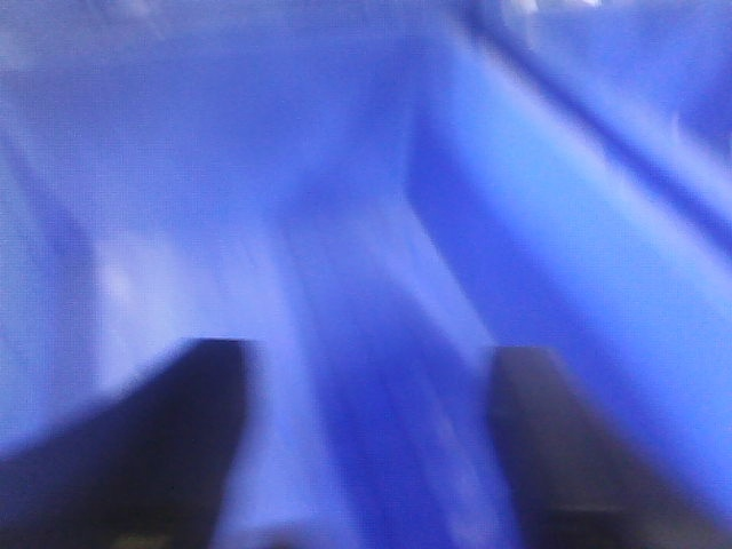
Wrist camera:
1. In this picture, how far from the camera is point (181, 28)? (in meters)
Close to 0.421 m.
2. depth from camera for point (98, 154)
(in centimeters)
The camera is 42.7 cm from point (98, 154).
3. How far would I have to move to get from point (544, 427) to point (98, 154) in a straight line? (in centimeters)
I get 41.9 cm.
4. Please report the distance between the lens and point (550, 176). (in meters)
0.332 m from the camera.
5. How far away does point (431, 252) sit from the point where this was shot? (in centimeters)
50.7 cm, roughly.
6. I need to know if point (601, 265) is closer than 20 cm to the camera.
no
